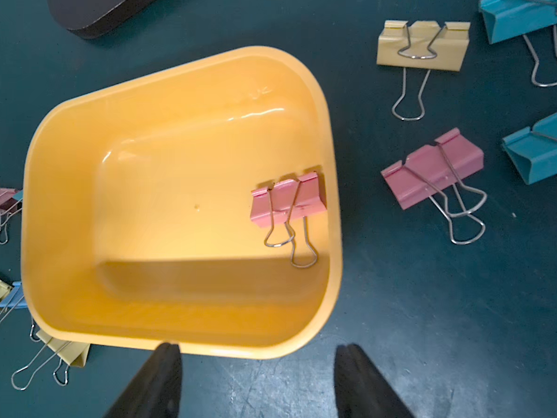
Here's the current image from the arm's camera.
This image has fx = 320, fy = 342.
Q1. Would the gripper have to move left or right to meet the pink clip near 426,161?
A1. Right

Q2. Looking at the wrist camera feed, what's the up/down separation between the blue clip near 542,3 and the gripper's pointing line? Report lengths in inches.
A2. Up by 3.7 inches

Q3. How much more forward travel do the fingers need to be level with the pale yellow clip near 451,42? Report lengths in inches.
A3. 5.9 inches

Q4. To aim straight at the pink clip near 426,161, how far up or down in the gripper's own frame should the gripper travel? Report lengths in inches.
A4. Up by 0.4 inches

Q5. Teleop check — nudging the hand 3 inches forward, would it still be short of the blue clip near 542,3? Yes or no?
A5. Yes

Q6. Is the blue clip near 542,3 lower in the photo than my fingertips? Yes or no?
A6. No

